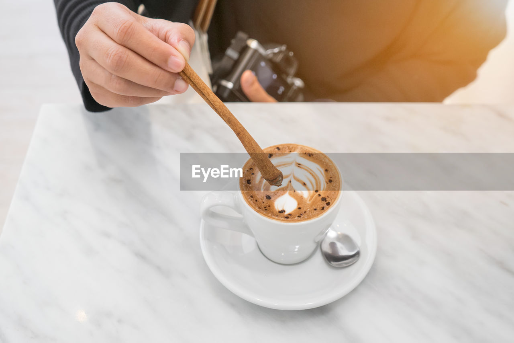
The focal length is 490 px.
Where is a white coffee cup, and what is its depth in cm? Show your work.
Location: (268, 228)
Opposite edges: (200, 207), (319, 239)
Size in pixels = sqrt((319 - 200)**2 + (239 - 207)**2) = 123 px
Physical size ~ 9.3 cm
Distance = focal length * physical size / size in pixels = 490 * 9.3 / 123 = 37.0 cm
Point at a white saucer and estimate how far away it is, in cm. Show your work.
Location: (291, 278)
Opposite edges: (212, 272), (376, 252)
Size in pixels = sqrt((376 - 212)**2 + (272 - 252)**2) = 165 px
Physical size ~ 12.9 cm
Distance = focal length * physical size / size in pixels = 490 * 12.9 / 165 = 38.3 cm
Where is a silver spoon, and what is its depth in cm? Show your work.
Location: (339, 249)
Opposite edges: (324, 238), (356, 261)
Size in pixels = sqrt((356 - 324)**2 + (261 - 238)**2) = 39 px
Physical size ~ 3.2 cm
Distance = focal length * physical size / size in pixels = 490 * 3.2 / 39 = 40.2 cm
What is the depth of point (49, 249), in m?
0.410
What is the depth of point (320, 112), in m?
0.528
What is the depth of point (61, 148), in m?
0.490
